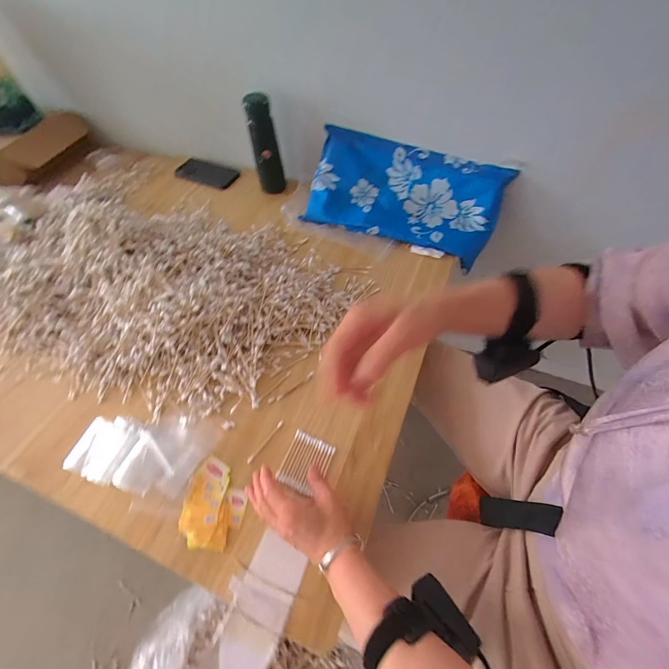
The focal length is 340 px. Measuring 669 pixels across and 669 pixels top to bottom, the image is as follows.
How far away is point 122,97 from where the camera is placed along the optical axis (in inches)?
30.72

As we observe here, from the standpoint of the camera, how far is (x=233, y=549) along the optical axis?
1.323 ft

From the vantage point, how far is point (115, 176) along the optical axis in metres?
0.788

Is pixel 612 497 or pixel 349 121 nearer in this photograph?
pixel 612 497

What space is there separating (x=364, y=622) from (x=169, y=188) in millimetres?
846

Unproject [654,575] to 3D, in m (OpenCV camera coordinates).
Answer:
(0.174, 0.131, 0.183)

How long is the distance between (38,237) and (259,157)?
0.440 m

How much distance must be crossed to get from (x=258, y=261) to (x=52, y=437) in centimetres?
40.8

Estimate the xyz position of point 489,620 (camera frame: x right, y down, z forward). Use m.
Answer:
(0.159, 0.292, 0.345)

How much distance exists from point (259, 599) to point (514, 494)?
32.9 centimetres

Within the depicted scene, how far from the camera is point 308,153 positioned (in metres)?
0.682

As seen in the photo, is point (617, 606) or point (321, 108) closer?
point (617, 606)

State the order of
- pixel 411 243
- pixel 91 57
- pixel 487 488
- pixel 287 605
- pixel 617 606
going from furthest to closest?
1. pixel 91 57
2. pixel 411 243
3. pixel 487 488
4. pixel 287 605
5. pixel 617 606

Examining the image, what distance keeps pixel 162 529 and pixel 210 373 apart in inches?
8.17

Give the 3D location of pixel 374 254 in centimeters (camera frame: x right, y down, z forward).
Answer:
(7.3, -14.8, 62.0)

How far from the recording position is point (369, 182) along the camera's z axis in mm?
622

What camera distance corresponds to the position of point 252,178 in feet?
2.312

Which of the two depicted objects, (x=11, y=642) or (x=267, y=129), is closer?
(x=267, y=129)

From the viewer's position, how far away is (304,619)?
36.9cm

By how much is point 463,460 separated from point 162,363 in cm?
48.7

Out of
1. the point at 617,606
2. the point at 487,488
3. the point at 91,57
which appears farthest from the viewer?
the point at 91,57

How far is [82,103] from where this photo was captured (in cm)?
81.5

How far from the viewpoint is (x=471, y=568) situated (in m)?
0.406
